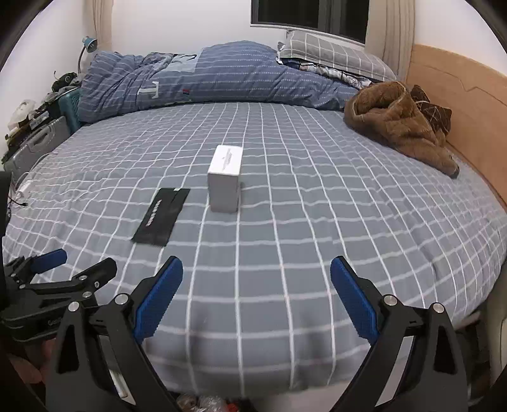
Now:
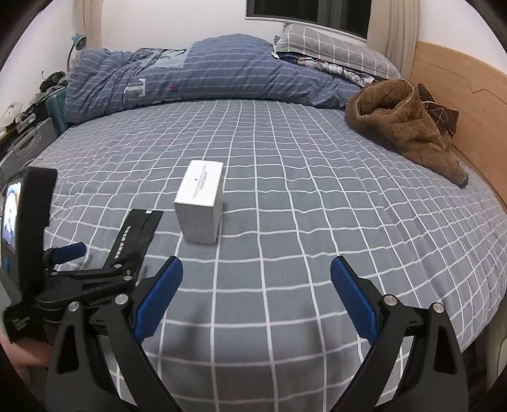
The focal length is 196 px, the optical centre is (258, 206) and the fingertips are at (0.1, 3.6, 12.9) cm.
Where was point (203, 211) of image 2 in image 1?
[230, 180]
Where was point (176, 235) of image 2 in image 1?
[202, 207]
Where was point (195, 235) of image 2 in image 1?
[220, 204]
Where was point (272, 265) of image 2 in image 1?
[283, 225]
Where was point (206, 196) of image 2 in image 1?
[233, 169]
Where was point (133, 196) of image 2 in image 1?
[160, 178]
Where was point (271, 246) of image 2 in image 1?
[282, 212]
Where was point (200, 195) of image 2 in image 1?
[228, 168]
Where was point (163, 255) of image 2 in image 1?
[192, 220]
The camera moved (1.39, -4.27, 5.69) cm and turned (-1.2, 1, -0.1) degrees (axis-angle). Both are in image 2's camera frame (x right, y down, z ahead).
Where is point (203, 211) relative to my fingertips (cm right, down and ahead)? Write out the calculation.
Match in image 1: (230, 180)
Lens distortion: small
Corrected for the turn = (230, 180) rotated by (1.2, -1, 0.1) degrees = (226, 176)
Disparity in y = 176 − 211 = -35 px
Pixels from centre = 176 − 206 = -30 px
Depth = (focal length × move down − pixels from centre × move ahead) ÷ disparity = (196 × (-4.27) − (-30) × 5.69) ÷ (-35) = (-836.92 − (-170.7)) ÷ (-35) = -666.22 ÷ (-35) = 19.0 cm
Right of the camera ≈ -5.5 cm
Down from the camera ≈ 0.4 cm
From the fingertips = (right, down, depth) − fingertips = (-5.5, 0.4, 19.0) − (0.1, 3.6, 12.9) = (-5.6, -3.2, 6.1) cm
Between the fingers? no
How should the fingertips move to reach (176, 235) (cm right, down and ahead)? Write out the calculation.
Match in image 1: (202, 207)
Lens distortion: too large to triangulate
Depth ≈ 22.5 cm
Right of the camera ≈ -10.2 cm
Down from the camera ≈ 3.6 cm
From the fingertips = (right, down, depth) − fingertips = (-10.2, 3.6, 22.5) − (0.1, 3.6, 12.9) = (-10.3, 0.0, 9.6) cm
Between the fingers? no
